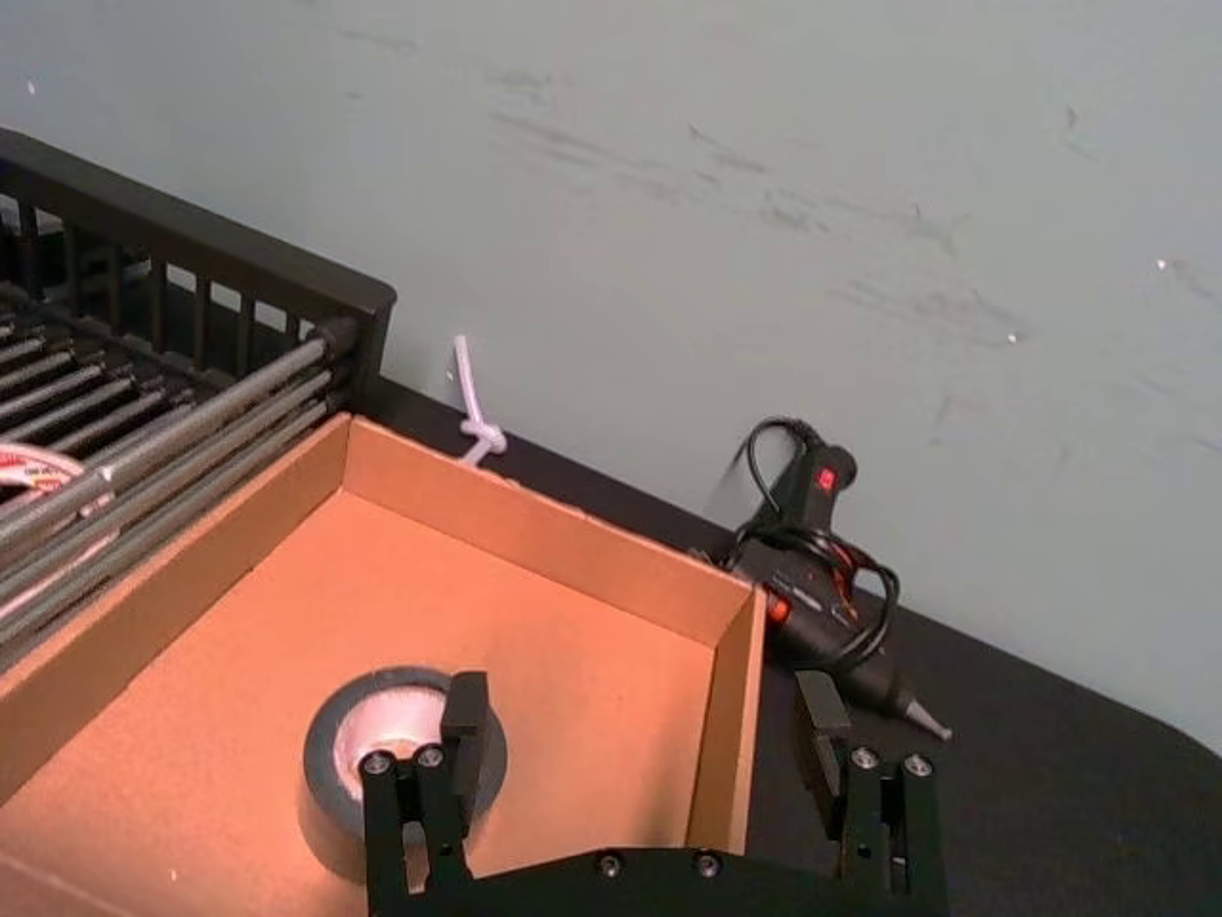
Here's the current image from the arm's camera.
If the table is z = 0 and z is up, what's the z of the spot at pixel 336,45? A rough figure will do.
16 centimeters
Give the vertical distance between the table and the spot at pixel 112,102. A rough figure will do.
8 centimeters
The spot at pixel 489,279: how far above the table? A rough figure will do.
8 centimeters
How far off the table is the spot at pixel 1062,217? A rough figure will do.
20 centimeters
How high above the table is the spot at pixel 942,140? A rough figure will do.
21 centimeters
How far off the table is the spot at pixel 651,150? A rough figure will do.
17 centimeters
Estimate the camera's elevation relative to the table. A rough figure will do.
23 centimeters
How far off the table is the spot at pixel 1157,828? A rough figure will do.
0 centimeters
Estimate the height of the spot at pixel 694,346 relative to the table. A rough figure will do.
9 centimeters
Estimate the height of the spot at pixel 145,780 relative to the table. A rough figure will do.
0 centimeters
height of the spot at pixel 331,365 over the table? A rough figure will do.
6 centimeters
